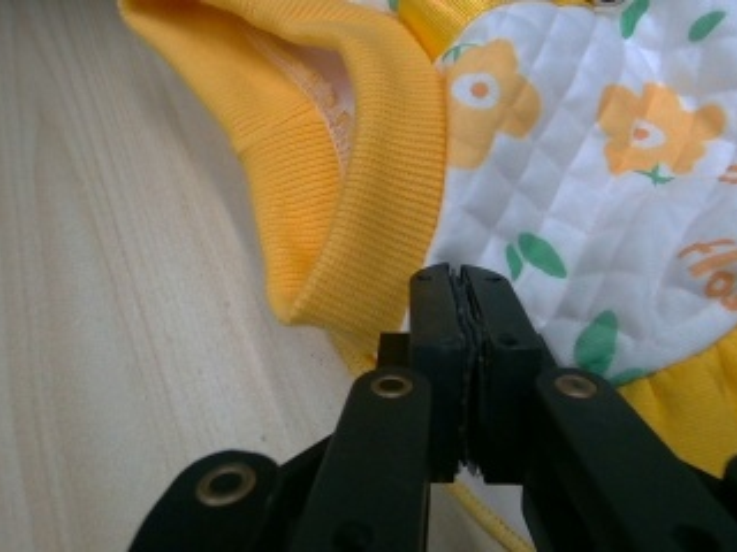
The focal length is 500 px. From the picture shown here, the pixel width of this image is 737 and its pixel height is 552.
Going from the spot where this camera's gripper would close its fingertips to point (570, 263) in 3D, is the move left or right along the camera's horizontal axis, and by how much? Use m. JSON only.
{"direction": "right", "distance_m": 0.020}

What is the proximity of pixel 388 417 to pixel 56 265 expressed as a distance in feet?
0.404

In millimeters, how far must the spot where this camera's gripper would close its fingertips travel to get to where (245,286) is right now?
56

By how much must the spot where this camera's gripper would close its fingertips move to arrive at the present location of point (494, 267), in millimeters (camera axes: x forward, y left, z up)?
(-17, -6, 8)

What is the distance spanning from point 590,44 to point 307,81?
0.200 feet

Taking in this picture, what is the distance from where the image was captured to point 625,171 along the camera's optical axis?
97 millimetres

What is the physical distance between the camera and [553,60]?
9.7cm

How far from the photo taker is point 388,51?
0.316 feet

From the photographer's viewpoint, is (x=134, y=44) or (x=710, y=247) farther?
(x=134, y=44)

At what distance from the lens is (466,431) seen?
77 millimetres

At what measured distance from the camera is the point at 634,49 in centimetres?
10.9

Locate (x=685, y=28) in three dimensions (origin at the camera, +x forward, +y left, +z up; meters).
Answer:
(0.106, -0.071, 0.056)

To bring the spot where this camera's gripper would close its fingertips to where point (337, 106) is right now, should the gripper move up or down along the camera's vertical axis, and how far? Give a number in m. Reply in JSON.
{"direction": "up", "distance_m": 0.041}

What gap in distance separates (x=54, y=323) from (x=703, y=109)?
0.541 ft

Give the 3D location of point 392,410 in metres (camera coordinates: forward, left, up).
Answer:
(0.064, -0.003, -0.017)

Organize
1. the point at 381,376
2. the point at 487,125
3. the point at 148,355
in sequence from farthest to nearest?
the point at 148,355 → the point at 487,125 → the point at 381,376

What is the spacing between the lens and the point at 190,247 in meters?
0.142

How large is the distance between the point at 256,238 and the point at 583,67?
0.091m

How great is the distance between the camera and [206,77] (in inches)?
4.52

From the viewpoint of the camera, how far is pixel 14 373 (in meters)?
0.134

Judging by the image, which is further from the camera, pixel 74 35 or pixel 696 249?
pixel 74 35

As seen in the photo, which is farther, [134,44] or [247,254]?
[134,44]

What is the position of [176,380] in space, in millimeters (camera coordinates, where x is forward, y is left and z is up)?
(127, 47, -26)

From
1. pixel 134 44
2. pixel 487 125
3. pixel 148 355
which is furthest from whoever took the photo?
pixel 134 44

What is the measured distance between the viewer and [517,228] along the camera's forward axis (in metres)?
0.095

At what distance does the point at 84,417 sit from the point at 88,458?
10 millimetres
